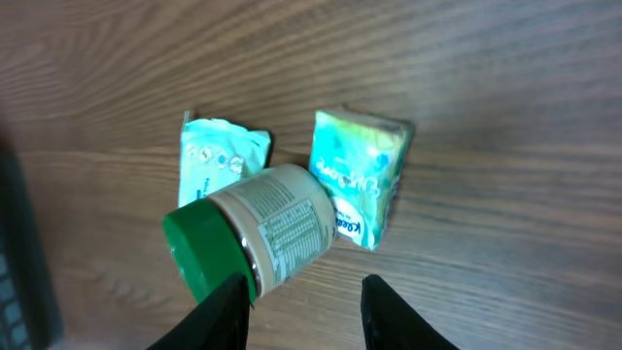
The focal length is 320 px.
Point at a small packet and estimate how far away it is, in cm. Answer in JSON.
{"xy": [362, 142], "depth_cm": 16.8}
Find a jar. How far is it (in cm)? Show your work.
Position in the image: (254, 231)
Edge pixels: (181, 271), (330, 202)
Apparent size = sqrt((330 - 181)^2 + (271 - 202)^2) = 164 px
Real size ≈ 8.9 cm
Distance = focal length * real size / apparent size = 320 * 8.9 / 164 = 17.4 cm
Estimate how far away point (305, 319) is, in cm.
25.8
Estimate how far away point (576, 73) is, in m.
0.145
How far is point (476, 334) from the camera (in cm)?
19.5
